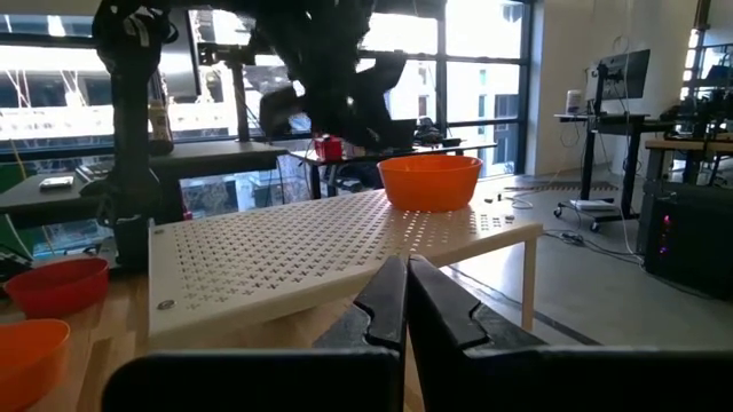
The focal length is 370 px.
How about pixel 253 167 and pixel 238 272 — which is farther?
pixel 253 167

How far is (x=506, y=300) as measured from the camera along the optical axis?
2.100m

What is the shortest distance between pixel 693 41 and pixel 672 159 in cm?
184.7

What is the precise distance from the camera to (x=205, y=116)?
10.381 feet

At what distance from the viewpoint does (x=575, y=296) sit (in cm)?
209.8

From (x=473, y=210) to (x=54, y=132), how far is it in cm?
342.4

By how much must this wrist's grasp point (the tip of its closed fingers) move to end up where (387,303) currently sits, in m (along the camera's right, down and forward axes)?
(-0.008, 0.001, -0.036)

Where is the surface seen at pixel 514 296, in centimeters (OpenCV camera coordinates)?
(80.7, 51.5, 211.7)

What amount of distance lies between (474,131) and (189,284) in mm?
4741

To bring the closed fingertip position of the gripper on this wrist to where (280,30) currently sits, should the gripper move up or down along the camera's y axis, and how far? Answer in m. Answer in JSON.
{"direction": "up", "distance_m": 0.199}

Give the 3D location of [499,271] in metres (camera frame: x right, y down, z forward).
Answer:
(0.833, 0.428, 2.445)

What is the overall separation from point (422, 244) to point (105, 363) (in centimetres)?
37.7

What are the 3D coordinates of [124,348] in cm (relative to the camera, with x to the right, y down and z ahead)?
(-29.0, 16.5, 42.9)

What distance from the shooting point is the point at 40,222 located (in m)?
0.930

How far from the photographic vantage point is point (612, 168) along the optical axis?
15.209 ft

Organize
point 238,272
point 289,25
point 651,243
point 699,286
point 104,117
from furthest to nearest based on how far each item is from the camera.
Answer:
point 104,117 > point 651,243 > point 699,286 > point 289,25 > point 238,272

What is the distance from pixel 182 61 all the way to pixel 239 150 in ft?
2.650

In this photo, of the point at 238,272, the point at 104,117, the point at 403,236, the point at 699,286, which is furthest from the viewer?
the point at 104,117

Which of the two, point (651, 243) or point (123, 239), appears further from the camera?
point (651, 243)

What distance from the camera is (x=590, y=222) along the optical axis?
327.5 centimetres

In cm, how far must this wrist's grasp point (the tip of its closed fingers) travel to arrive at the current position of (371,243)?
19.7

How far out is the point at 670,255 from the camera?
225.8 centimetres

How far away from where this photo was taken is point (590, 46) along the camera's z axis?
14.831ft

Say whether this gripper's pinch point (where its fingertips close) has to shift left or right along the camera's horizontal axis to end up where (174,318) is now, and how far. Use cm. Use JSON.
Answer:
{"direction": "left", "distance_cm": 11.8}

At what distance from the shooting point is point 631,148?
291.9cm

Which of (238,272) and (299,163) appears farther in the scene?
(299,163)

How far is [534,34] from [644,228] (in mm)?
3111
